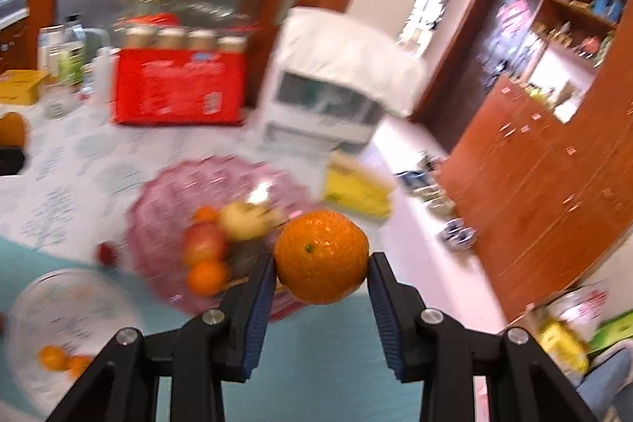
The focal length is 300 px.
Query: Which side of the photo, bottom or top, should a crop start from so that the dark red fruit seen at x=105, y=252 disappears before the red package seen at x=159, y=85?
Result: bottom
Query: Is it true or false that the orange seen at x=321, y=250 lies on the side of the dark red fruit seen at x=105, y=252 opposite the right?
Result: false
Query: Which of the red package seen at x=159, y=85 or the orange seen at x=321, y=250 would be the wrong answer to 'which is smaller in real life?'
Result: the red package
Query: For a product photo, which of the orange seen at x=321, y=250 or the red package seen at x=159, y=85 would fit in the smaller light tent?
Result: the orange
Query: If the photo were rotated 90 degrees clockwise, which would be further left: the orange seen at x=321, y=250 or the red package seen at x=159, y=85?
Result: the orange
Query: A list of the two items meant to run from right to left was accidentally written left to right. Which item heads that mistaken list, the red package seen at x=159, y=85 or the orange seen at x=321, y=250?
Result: the red package
